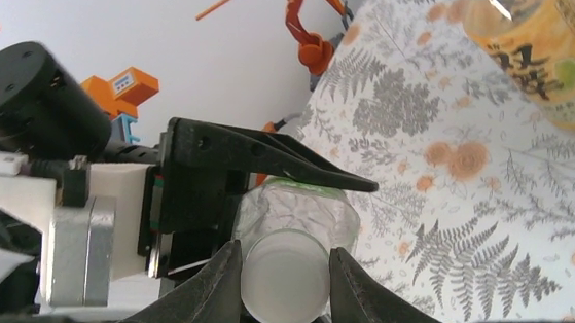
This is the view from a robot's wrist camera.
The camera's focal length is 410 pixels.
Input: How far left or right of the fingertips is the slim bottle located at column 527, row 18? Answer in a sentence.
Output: Lining my fingers up with the slim bottle located at column 527, row 18 takes a sideways move of 15.0 centimetres to the right.
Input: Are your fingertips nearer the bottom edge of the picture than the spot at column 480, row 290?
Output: No.
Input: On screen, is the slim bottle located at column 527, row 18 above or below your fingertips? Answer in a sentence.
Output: The slim bottle located at column 527, row 18 appears above the fingertips in the photo.
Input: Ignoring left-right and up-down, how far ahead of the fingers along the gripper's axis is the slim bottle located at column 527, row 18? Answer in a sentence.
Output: Along where the gripper points, the separation between its tips and the slim bottle located at column 527, row 18 is 17.2 centimetres.
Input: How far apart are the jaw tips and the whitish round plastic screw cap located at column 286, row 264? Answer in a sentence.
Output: From the fingertips, the distance to the whitish round plastic screw cap located at column 286, row 264 comes to 1.1 centimetres.
